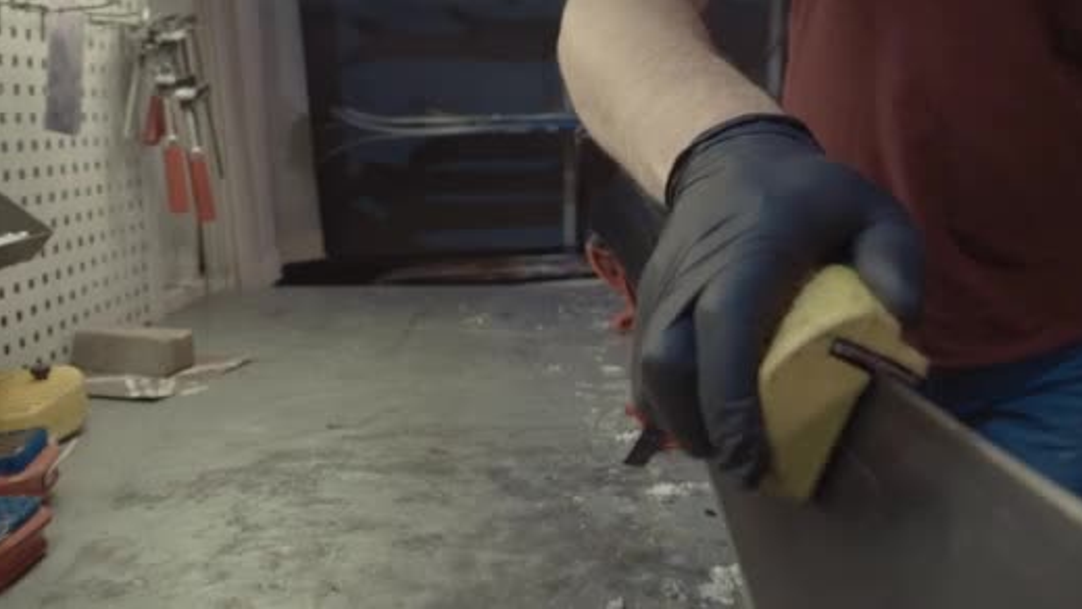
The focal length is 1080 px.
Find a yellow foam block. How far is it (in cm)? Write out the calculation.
Location: (822, 376)
Edge pixels: (776, 493), (857, 276)
Apparent size = sqrt((857 - 776)^2 + (493 - 276)^2) = 232 px
True size: about 8.1 cm
Distance = focal length * true size / apparent size = 1080 * 8.1 / 232 = 37.7 cm
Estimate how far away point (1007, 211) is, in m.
0.590
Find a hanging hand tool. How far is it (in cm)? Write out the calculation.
Location: (197, 153)
Edge pixels: (188, 88), (207, 222)
Apparent size = sqrt((207 - 188)^2 + (222 - 88)^2) = 135 px
True size: about 15.2 cm
Distance = focal length * true size / apparent size = 1080 * 15.2 / 135 = 121.6 cm
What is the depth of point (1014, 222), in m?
0.593
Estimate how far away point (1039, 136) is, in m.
0.573
